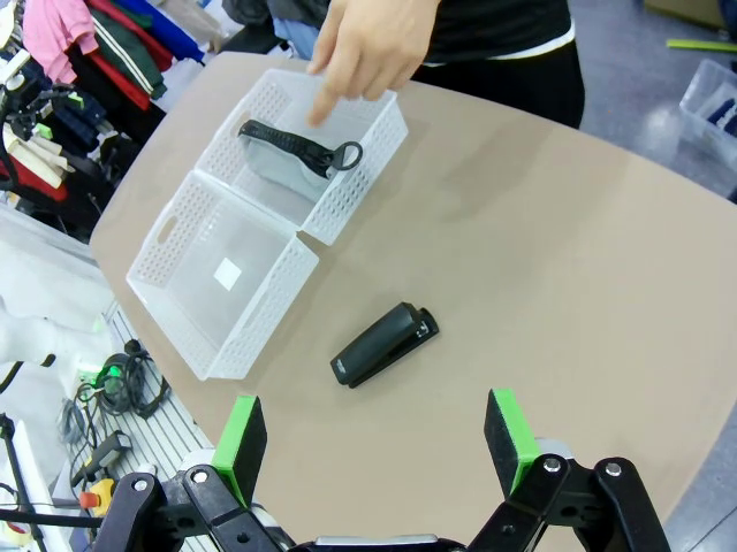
(1) What's the distance from my viewpoint to the surface at <397, 398>?
Solution: The distance from the camera to the surface at <397, 398> is 43.8cm.
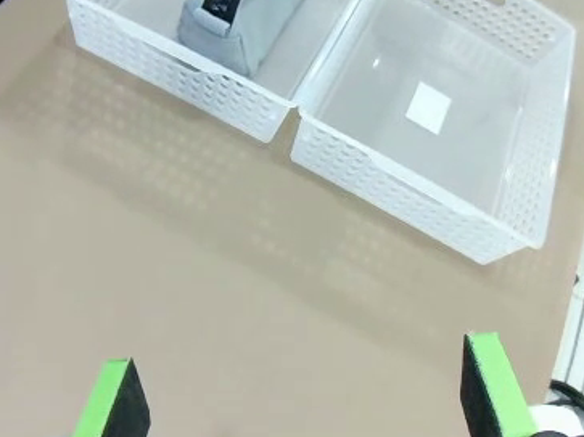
(2) What's the distance from my viewpoint to the surface at <74, 394>?
Solution: The distance from the camera to the surface at <74, 394> is 36.7cm.
